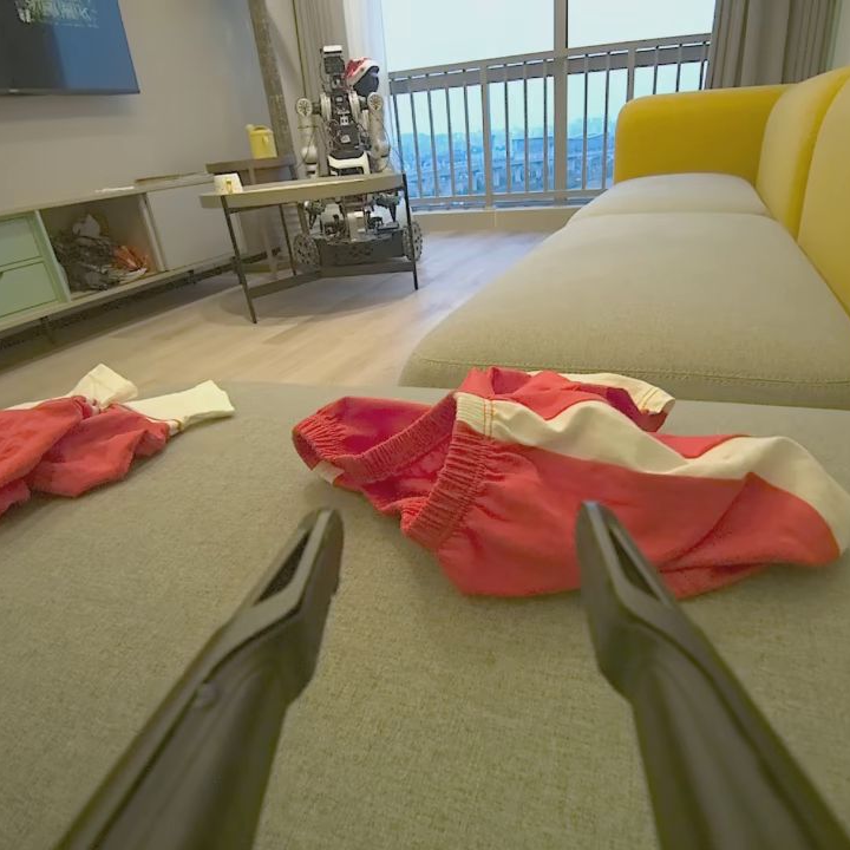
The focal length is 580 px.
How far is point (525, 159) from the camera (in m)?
3.730
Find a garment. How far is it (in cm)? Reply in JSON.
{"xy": [482, 464], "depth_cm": 25.2}
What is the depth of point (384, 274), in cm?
284.3
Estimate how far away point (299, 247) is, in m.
2.959
